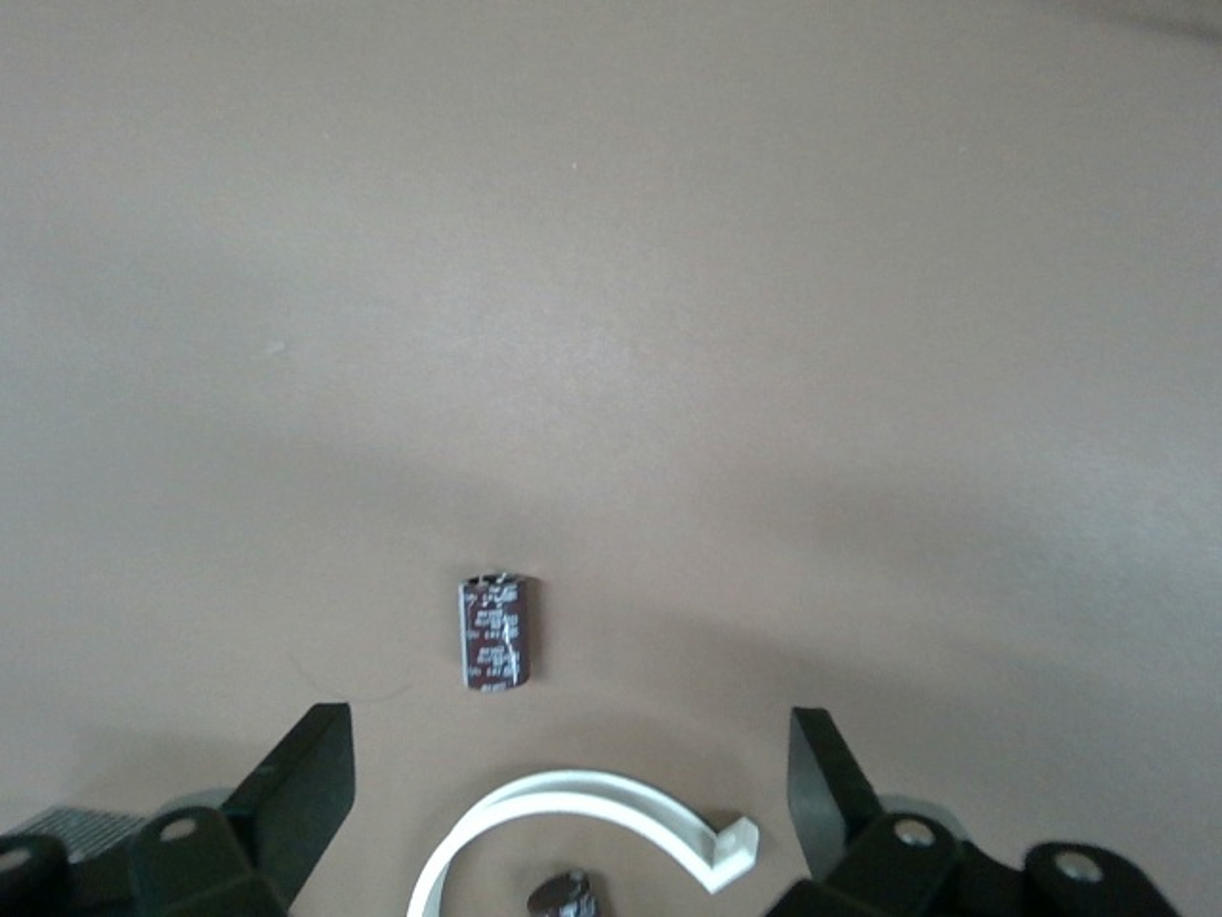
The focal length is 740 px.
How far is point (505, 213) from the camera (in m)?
0.334
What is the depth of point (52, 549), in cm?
38.4
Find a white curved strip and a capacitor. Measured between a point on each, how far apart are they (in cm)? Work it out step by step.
White curved strip: at (715, 858), depth ≈ 31.8 cm
Capacitor: at (489, 600), depth ≈ 32.0 cm
Gap in the image plane ≈ 14.8 cm
Depth gap = 32.0 - 31.8 = 0.2 cm
Distance = sqrt(gap in the image plane^2 + depth gap^2) = sqrt(14.8^2 + 0.2^2) = 14.8 cm
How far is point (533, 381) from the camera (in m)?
0.337
